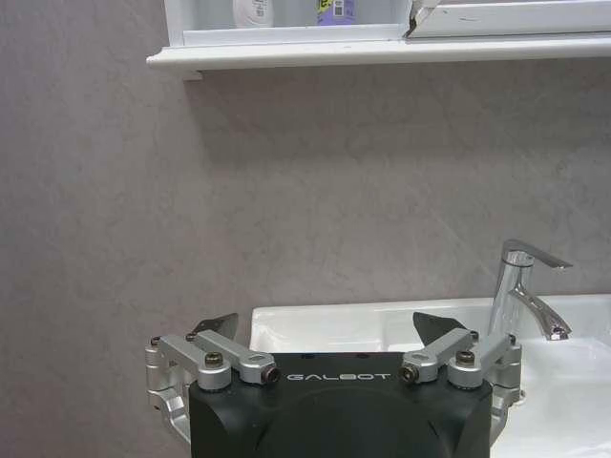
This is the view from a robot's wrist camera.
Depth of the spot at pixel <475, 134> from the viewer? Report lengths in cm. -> The camera is 56.5 cm from the spot at pixel <475, 134>.
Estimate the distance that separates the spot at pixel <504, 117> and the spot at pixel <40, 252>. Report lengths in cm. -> Estimated: 76.2 cm.
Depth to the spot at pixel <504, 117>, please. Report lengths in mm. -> It's roughly 559 mm from the lens.
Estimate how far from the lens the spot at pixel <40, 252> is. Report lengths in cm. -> I'd say 61.3 cm.
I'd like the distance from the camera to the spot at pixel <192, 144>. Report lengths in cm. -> Looks like 56.4 cm.
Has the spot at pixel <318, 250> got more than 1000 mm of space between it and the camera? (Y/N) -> N
